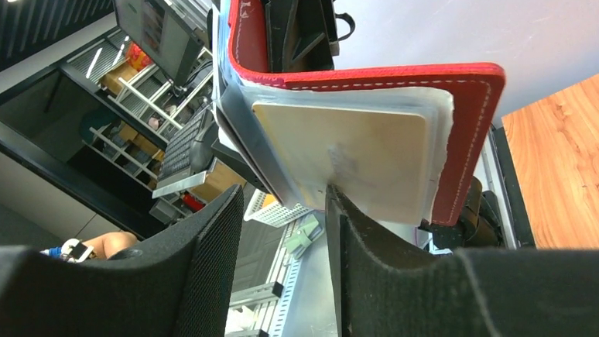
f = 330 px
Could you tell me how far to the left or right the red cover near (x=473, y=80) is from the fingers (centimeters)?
5.1 to the right
